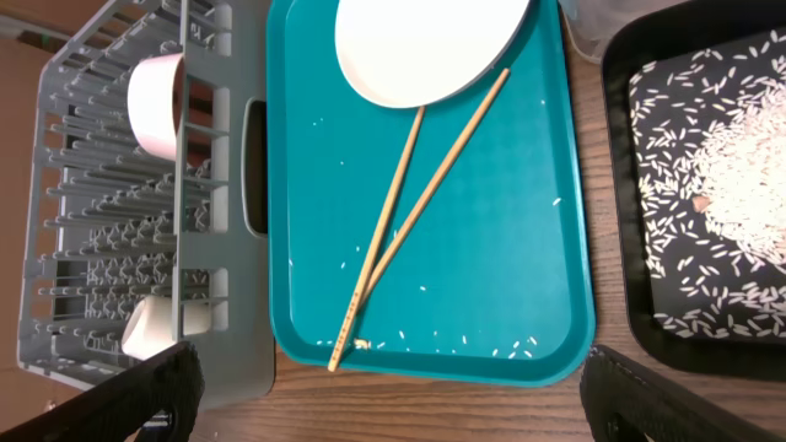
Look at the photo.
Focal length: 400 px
Based on this wrist cam shot, is the white cup seen at (149, 339) left of where the TCP is now? -> Yes.
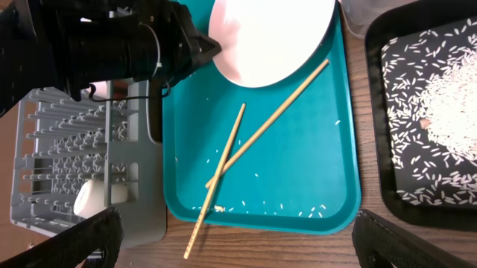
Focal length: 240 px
Based on this wrist cam shot, is the pink-white plate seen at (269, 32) left of where the TCP is now? -> No.
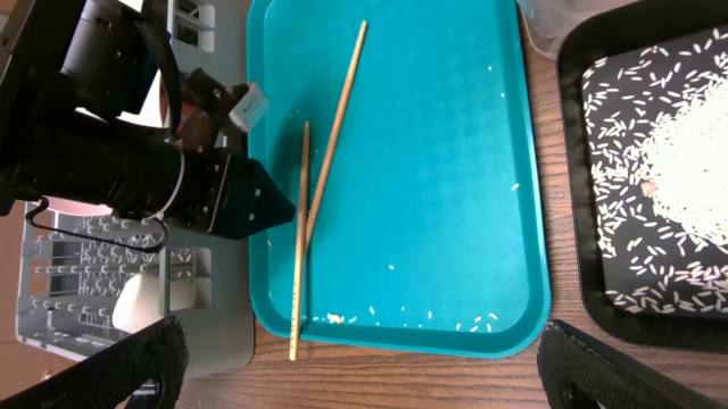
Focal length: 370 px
Based on this wrist cam shot, is the black tray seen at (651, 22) left of where the TCP is now? -> No.
